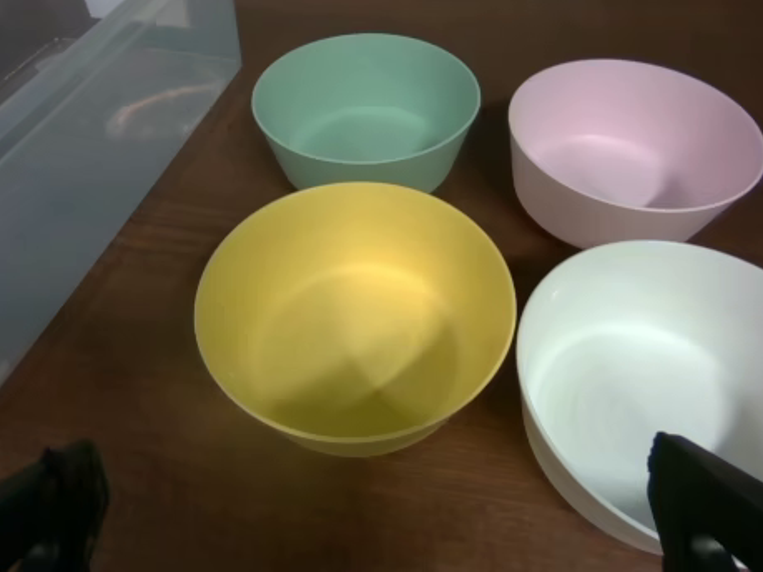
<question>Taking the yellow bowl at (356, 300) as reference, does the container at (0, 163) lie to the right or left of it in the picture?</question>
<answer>left</answer>
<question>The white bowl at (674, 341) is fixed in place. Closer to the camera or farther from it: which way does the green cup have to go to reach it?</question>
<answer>closer</answer>
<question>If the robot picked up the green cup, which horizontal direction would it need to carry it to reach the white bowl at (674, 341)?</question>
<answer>right</answer>
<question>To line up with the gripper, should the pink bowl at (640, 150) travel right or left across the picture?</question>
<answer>left</answer>
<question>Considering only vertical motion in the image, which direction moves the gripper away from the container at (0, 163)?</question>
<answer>down</answer>
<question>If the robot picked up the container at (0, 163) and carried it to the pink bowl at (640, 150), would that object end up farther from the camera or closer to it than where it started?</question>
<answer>farther</answer>
